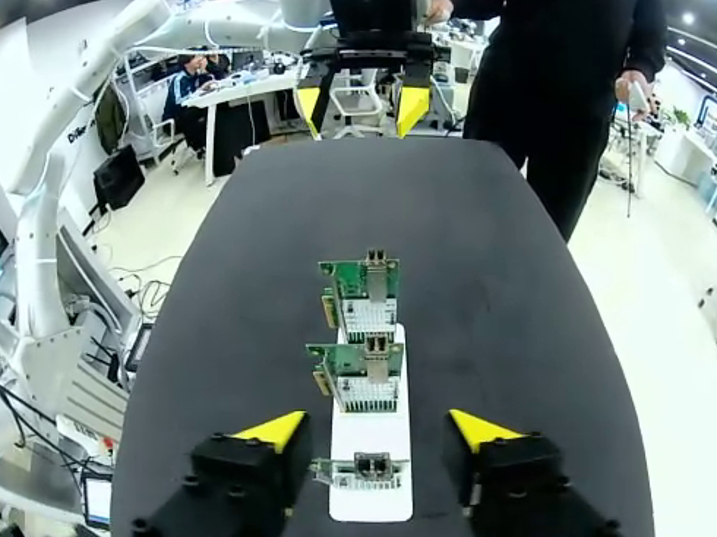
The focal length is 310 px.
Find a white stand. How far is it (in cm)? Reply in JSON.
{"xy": [368, 432], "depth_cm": 29.7}
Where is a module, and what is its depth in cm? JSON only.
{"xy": [362, 296], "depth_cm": 27.1}
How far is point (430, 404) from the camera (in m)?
0.32
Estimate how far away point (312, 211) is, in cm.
52.3
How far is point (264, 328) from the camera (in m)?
0.38
